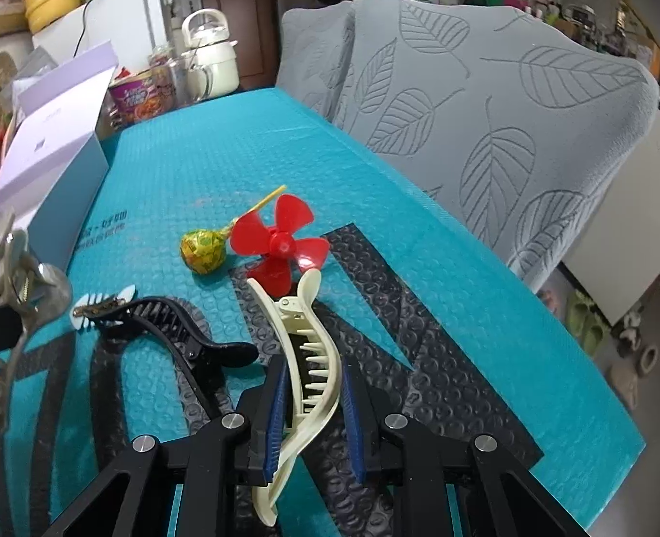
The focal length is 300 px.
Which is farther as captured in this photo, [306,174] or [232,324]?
[306,174]

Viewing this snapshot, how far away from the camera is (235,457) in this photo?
2.54 inches

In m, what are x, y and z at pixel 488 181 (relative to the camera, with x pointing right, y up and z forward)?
(0.167, 0.093, 0.273)

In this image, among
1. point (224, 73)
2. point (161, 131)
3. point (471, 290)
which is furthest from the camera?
point (224, 73)

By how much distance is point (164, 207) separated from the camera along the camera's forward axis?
8.64 inches

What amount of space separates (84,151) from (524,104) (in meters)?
0.473

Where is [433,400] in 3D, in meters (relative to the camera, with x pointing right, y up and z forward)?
(0.045, -0.056, 0.113)

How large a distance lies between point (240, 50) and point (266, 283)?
13.160ft

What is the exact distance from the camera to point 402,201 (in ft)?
0.671

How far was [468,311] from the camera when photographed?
0.464ft

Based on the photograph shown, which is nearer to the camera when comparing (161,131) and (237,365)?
(237,365)

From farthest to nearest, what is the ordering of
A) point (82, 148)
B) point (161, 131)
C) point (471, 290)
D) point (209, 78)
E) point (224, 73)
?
point (224, 73) → point (209, 78) → point (161, 131) → point (82, 148) → point (471, 290)

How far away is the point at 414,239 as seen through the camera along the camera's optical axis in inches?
7.08

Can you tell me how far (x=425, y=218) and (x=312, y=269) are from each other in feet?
0.310

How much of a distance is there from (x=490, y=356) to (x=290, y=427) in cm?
9.5

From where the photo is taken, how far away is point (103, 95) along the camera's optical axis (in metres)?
0.288

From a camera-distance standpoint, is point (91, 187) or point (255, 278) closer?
point (255, 278)

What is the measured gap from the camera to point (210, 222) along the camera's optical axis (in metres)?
0.202

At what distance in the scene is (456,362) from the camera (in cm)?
12.4

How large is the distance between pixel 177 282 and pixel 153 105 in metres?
0.472

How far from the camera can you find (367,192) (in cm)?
21.4

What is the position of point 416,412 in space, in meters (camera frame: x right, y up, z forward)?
(0.037, -0.060, 0.111)
